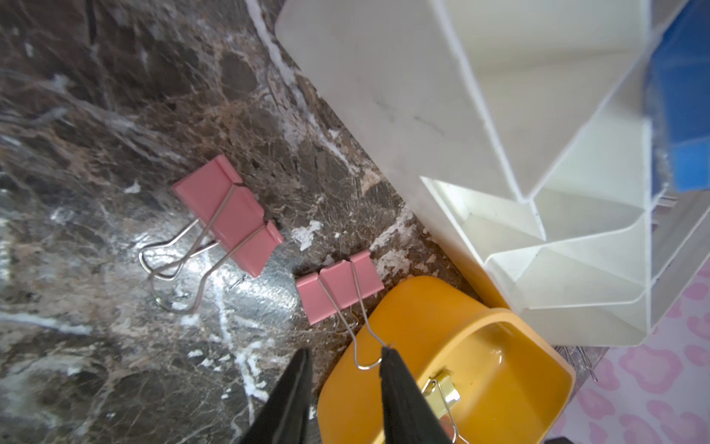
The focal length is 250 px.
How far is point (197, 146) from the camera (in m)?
0.11
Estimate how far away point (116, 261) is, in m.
0.11
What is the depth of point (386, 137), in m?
0.11
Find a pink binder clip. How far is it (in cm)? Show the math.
Position in the image: (213, 191)
Opposite edges: (149, 273), (257, 203)
Span in the image = √((257 − 149)² + (273 − 203)²) = 129 px
True span ≈ 6.1 cm
Depth = focal length × true span ÷ span in the image = 250 × 6.1 ÷ 129 = 11.8 cm
